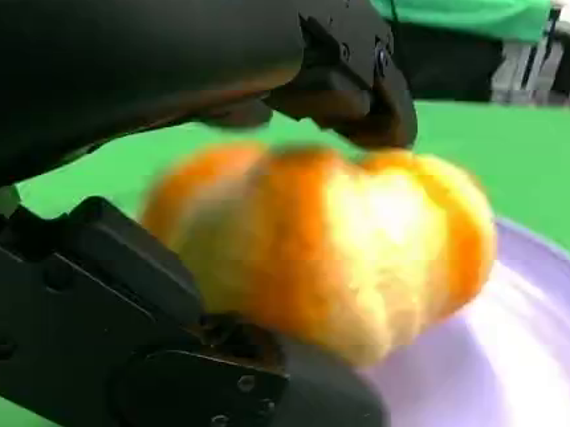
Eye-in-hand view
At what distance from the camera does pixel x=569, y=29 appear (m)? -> It's roughly 0.906 m from the lens.
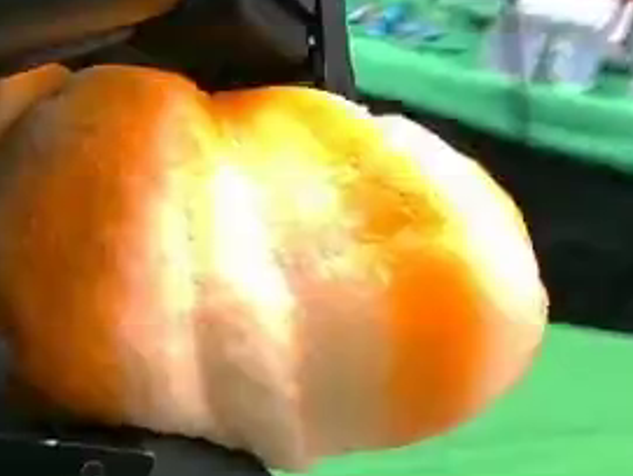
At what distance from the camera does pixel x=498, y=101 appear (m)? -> It's roughly 0.824 m from the lens.
